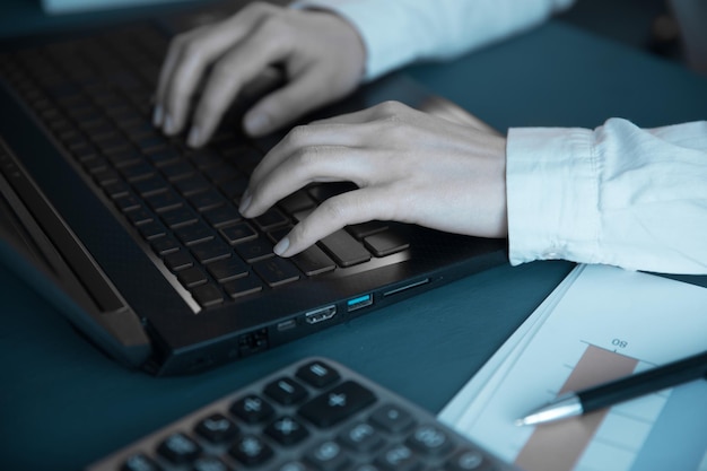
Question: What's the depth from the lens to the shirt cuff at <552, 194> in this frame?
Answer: roughly 73.7 centimetres

